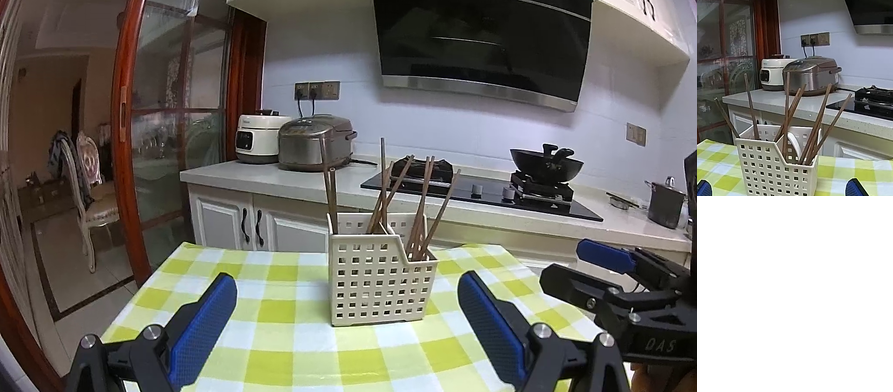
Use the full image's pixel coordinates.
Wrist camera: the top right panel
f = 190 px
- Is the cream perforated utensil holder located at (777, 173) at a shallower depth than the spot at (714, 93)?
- Yes
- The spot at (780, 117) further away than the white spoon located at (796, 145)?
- Yes
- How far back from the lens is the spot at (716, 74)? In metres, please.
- Roughly 1.338 metres
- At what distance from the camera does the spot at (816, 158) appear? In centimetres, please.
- Roughly 33.4 centimetres
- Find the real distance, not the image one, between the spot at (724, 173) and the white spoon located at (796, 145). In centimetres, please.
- Roughly 24.5 centimetres
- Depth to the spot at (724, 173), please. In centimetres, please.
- Roughly 46.0 centimetres
